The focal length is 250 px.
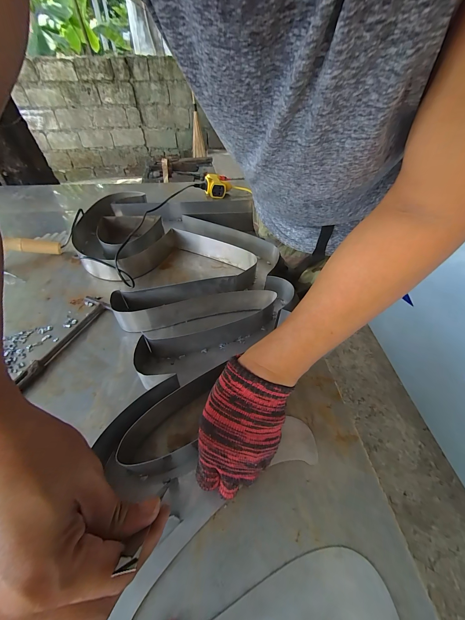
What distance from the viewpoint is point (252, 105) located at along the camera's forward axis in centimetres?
22.5

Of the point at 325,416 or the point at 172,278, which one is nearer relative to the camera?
the point at 325,416

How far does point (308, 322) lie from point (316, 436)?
0.17m

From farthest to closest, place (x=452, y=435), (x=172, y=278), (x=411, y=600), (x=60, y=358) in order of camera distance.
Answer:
1. (x=452, y=435)
2. (x=172, y=278)
3. (x=60, y=358)
4. (x=411, y=600)

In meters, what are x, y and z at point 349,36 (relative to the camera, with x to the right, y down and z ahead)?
(0.067, -0.157, 0.143)

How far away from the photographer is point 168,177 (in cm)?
120.8

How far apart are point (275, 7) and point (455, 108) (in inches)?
5.00

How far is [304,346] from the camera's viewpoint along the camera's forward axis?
25.3 centimetres

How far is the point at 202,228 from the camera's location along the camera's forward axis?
0.60m

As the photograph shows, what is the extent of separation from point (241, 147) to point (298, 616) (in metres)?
0.47

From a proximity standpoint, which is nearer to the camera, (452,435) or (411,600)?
(411,600)

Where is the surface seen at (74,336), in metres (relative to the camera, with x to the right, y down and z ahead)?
(-0.264, 0.044, 0.417)

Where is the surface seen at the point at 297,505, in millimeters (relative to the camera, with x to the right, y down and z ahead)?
(71, 213, 273)

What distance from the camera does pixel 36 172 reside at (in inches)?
58.25

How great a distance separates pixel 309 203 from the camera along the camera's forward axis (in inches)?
12.61

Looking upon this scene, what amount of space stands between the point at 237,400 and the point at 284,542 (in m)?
0.15

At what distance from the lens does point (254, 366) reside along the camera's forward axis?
0.881 feet

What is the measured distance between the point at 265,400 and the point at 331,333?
9.7cm

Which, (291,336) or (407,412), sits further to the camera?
(407,412)

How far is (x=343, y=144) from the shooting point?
21.4 centimetres

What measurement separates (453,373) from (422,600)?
1573mm

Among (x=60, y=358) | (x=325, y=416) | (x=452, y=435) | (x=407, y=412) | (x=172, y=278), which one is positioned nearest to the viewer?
(x=325, y=416)

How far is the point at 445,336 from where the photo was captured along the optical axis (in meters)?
1.47
